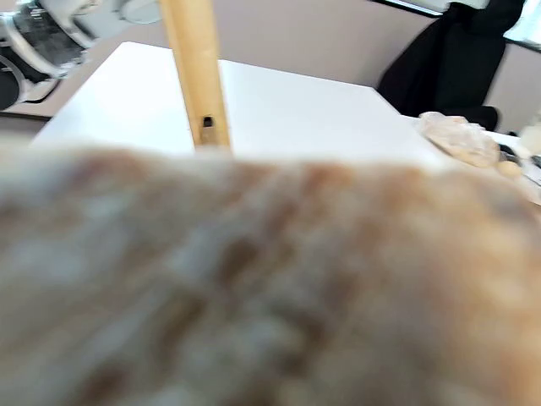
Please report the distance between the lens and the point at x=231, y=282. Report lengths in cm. That's 9.5 cm.
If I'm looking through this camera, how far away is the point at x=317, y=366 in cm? Roughly 7.5 cm.
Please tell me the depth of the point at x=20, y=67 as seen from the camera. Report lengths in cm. 28.2 cm from the camera.
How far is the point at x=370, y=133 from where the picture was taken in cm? Somewhere near 60.9 cm.
